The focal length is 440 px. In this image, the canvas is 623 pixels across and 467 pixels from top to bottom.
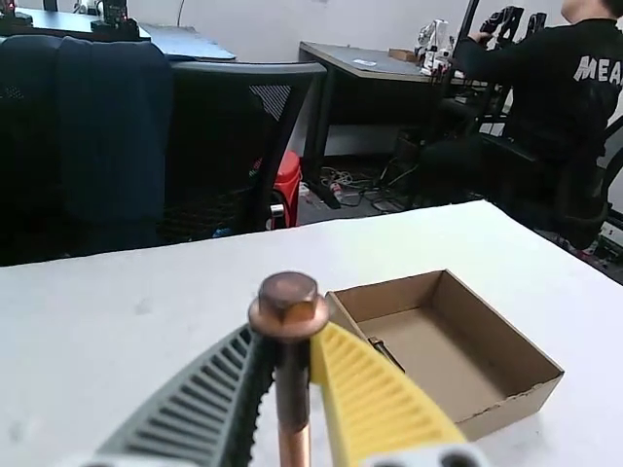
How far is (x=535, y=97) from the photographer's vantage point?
1.48m

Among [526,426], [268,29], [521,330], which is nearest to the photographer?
[526,426]

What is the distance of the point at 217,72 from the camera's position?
28.04 inches

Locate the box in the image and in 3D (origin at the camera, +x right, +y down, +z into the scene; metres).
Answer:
(506,374), at (0.215, 0.154, 0.492)

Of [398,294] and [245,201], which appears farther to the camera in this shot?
[245,201]

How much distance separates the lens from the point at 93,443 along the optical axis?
0.36 m

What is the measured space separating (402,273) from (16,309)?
49.2cm

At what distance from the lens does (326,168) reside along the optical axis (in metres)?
2.74

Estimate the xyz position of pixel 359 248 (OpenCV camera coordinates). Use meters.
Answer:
(0.074, 0.021, 0.700)

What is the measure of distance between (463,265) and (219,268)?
1.264 ft

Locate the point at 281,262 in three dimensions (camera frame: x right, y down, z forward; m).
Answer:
(-0.046, 0.039, 0.636)

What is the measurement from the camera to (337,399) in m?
0.09

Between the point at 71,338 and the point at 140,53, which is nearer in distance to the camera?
the point at 71,338

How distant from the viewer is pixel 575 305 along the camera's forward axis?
64.7 centimetres

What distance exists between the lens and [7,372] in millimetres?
410

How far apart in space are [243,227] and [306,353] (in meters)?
0.89

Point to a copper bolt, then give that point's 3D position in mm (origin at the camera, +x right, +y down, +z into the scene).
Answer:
(289, 305), at (-6, 17, 109)

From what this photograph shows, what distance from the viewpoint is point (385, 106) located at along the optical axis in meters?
2.72

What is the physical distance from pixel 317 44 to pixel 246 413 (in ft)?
8.63
